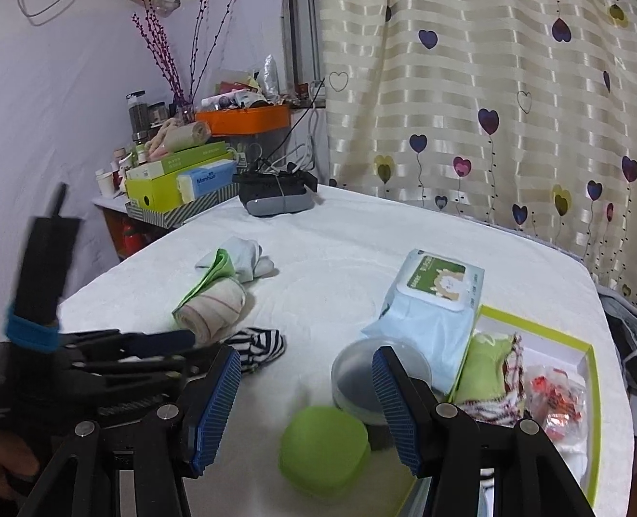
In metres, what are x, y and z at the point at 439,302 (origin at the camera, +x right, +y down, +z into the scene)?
(0.100, 0.035, 0.230)

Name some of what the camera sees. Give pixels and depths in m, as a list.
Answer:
- white table [344, 225]: 0.516 m
- cream curtain [522, 99]: 0.458 m
- orange tray [247, 119]: 0.767 m

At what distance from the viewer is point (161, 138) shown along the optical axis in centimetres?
92.4

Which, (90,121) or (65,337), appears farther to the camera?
(90,121)

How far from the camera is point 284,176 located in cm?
56.8

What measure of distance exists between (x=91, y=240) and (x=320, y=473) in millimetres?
1274

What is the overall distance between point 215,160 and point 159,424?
74.2 centimetres

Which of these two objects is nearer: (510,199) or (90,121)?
(510,199)

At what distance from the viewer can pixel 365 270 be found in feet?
1.297

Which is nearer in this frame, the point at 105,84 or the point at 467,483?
the point at 467,483

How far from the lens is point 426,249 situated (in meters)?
0.439

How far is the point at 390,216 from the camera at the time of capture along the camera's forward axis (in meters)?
0.541

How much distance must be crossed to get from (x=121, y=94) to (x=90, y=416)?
127.6 centimetres

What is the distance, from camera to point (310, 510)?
0.147 metres

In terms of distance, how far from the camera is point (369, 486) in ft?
0.532

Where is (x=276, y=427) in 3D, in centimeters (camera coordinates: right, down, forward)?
(-3.2, 13.5, 20.8)

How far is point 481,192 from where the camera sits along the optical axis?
2.185 ft

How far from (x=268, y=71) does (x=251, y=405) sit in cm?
94.6
